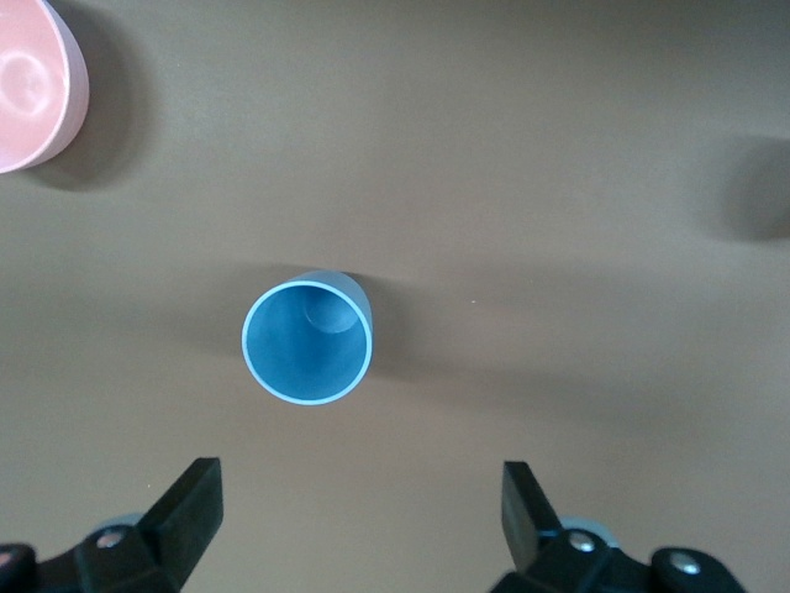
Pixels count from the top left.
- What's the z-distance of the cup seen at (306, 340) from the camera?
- 37.4 cm.
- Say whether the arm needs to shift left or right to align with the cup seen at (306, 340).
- Left.
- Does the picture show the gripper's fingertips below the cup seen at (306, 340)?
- Yes.
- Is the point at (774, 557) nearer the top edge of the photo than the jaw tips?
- No.
